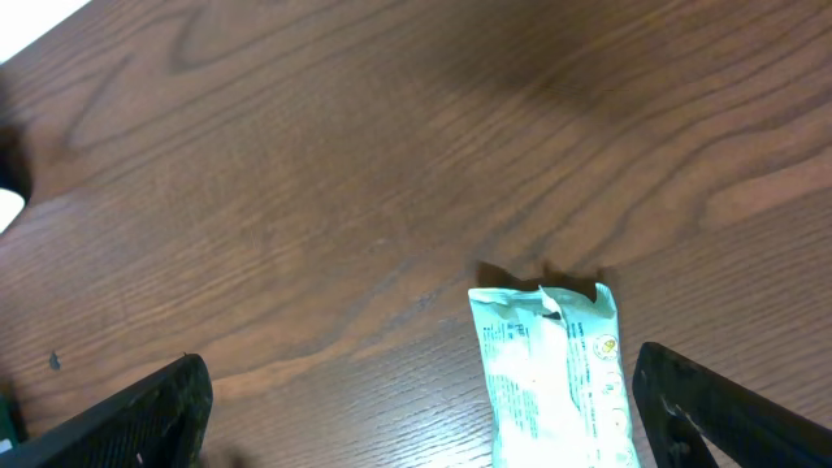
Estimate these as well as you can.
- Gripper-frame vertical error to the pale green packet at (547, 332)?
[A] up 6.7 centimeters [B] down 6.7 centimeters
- B
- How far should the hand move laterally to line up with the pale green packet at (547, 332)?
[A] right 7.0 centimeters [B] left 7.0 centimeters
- A
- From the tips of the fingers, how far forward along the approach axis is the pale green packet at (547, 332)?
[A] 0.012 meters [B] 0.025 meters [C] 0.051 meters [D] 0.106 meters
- D
